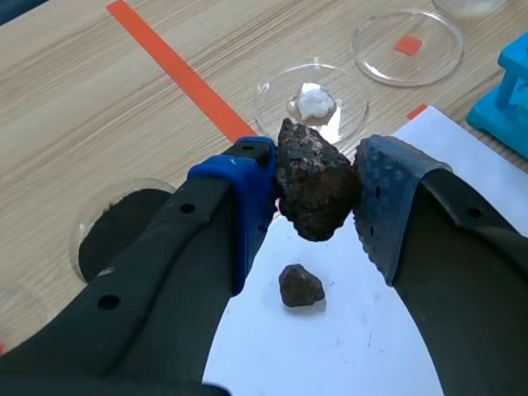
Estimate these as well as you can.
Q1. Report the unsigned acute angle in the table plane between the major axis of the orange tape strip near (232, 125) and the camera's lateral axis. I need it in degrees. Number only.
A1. 54

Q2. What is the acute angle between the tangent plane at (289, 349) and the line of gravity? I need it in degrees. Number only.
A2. 89

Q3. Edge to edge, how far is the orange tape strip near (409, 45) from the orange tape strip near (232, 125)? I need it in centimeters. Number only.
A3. 14.5

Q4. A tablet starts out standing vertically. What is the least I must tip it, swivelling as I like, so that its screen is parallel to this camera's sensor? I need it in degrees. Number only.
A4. 58

